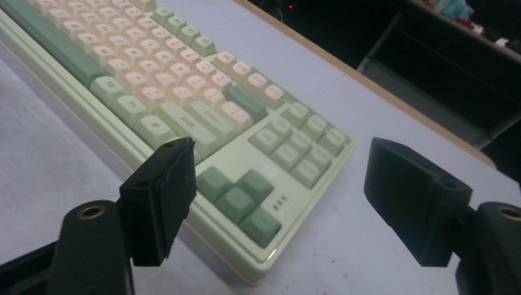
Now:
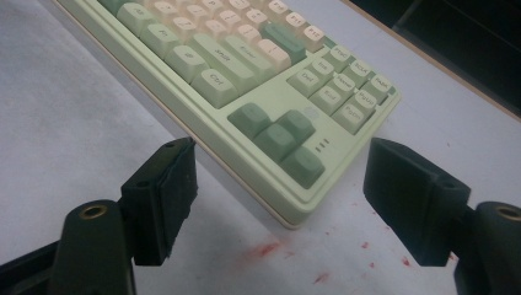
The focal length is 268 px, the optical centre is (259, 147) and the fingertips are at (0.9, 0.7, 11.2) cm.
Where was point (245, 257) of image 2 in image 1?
out of view
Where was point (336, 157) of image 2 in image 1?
[292, 214]
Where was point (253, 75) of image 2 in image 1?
[216, 139]
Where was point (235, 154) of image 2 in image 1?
[197, 218]
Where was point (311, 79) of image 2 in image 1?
[270, 138]
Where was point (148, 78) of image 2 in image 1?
[117, 146]
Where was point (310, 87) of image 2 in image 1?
[269, 146]
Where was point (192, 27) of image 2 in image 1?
[160, 96]
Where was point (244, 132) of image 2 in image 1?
[206, 196]
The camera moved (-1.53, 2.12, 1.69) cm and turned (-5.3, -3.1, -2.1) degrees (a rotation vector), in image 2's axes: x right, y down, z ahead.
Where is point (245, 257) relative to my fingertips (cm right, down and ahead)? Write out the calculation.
Match in image 1: out of view, so can't triangulate
Depth by eye ≈ 12.6 cm
Right of the camera = (x − centre x) × depth / focal length = (245 − 259) × 12.6 / 268 = -0.7 cm
Down from the camera = (y − centre y) × depth / focal length = (257 − 147) × 12.6 / 268 = 5.2 cm
From the fingertips = (right, down, depth) − fingertips = (-0.7, 5.2, 12.6) − (0.9, 0.7, 11.2) = (-1.6, 4.5, 1.4) cm
If I closed now, would that point be between the fingertips? no
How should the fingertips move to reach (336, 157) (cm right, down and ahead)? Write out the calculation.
Match in image 1: (292, 214)
Lens distortion: small
Corrected for the turn = (292, 214) rotated by (5.3, 3.1, 2.1) degrees = (304, 190)
Disparity in y = 190 − 157 = 33 px
Pixels from centre = 190 − 147 = 43 px
Depth = (focal length × move down − pixels from centre × move ahead) / disparity = (268 × 2.12 − 43 × 1.69) / 33 = (568.16 − 72.67) / 33 = 495.49 / 33 = 15.0 cm
Right of the camera = (x − centre x) × depth / focal length = (336 − 259) × 15.0 / 268 = 4.3 cm
Down from the camera = (y − centre y) × depth / focal length = (157 − 147) × 15.0 / 268 = 0.6 cm
From the fingertips = (right, down, depth) − fingertips = (4.3, 0.6, 15.0) − (0.9, 0.7, 11.2) = (3.4, -0.1, 3.8) cm
If I closed now, would that point be between the fingertips? no
